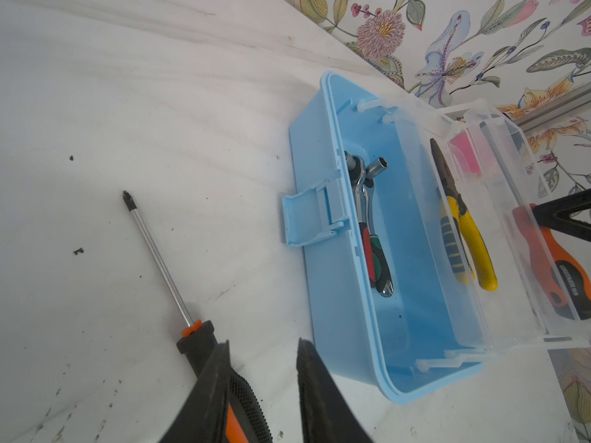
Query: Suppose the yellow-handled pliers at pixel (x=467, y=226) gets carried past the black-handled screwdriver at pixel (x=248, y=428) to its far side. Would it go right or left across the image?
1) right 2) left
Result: 2)
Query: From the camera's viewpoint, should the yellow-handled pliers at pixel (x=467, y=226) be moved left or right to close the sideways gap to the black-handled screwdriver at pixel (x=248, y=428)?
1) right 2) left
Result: 2)
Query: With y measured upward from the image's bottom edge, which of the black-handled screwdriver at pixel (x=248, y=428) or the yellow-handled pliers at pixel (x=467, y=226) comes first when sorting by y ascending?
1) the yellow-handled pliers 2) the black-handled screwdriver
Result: 2)
